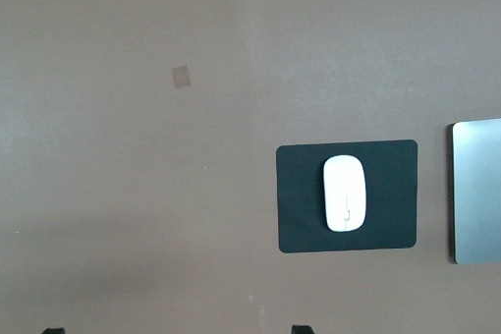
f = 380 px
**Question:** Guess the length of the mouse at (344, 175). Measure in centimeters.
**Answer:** 11.2 cm.

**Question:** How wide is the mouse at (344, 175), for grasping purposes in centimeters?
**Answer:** 5.9 cm.

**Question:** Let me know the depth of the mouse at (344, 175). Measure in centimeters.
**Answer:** 54.7 cm.

